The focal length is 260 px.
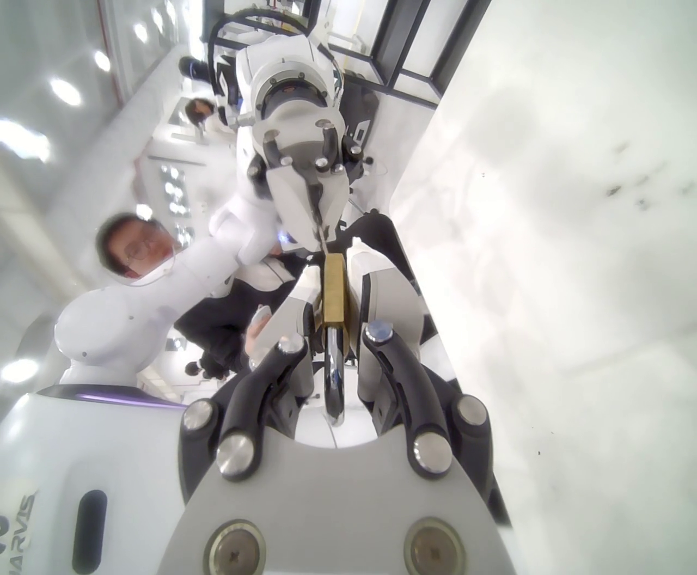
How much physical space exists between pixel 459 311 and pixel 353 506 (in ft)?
1.09

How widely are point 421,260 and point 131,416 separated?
0.44 meters

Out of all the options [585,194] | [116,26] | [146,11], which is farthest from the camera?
[146,11]

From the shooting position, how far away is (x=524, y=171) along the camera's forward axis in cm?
26.5

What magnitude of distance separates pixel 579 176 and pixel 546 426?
8.93 inches

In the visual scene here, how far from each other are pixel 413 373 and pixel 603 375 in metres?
0.23

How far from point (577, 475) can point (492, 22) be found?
49.9 cm

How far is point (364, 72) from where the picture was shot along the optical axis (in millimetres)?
1201

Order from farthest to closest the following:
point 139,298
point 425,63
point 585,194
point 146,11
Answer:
point 146,11, point 425,63, point 139,298, point 585,194

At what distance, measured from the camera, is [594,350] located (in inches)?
7.87

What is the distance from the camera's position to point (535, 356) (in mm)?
247

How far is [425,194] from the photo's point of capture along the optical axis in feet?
1.41

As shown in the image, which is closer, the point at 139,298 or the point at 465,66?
the point at 465,66

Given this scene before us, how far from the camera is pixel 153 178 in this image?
4.16 meters

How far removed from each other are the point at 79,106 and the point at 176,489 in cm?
508.0

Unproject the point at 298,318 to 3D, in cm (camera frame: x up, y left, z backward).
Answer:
(-1.5, 1.7, -9.6)

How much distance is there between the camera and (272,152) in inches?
6.79

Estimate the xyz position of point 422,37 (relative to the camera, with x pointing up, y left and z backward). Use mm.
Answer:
(1092, -346, -1125)

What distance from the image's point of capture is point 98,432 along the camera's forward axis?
25.3 cm

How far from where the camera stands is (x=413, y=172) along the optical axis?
465 mm

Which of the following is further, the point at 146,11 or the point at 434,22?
the point at 146,11

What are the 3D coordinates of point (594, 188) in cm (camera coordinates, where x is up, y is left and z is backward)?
(7.4, -20.5, -20.3)

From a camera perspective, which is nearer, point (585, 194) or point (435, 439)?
point (435, 439)
